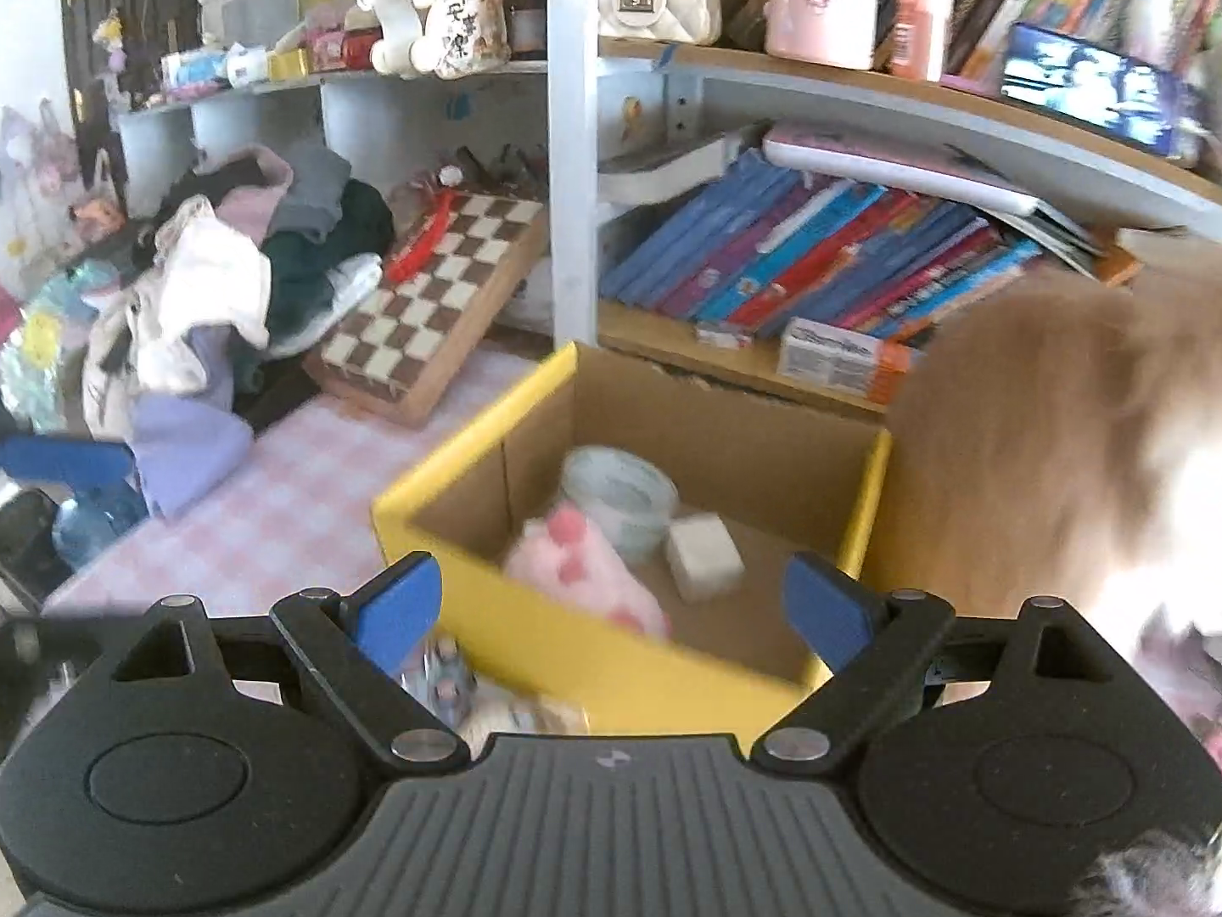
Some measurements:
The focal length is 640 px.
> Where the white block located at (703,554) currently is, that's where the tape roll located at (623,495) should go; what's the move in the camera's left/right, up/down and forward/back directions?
right by 53mm / down by 38mm / back by 22mm
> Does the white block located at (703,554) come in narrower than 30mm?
nope
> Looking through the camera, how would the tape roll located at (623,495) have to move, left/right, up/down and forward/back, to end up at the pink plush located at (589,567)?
left by 21mm / down by 30mm / back by 84mm
